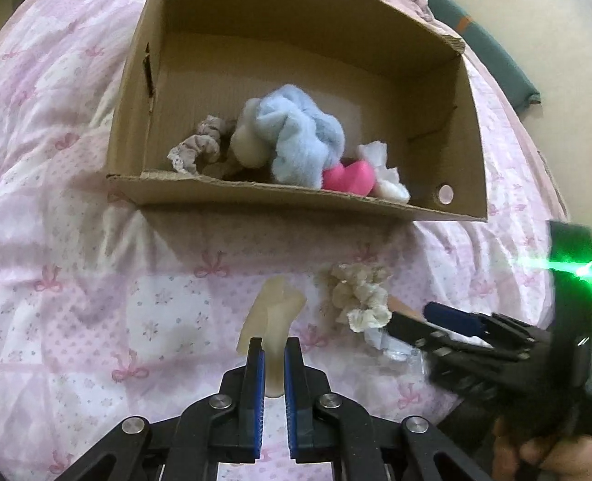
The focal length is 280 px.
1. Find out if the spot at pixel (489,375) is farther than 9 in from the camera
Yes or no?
no
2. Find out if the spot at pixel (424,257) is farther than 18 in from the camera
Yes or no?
no
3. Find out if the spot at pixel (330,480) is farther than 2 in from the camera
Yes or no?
yes
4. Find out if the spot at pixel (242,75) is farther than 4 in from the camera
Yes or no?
yes
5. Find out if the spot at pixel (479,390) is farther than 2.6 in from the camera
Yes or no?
yes
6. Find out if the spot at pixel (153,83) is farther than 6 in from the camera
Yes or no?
yes
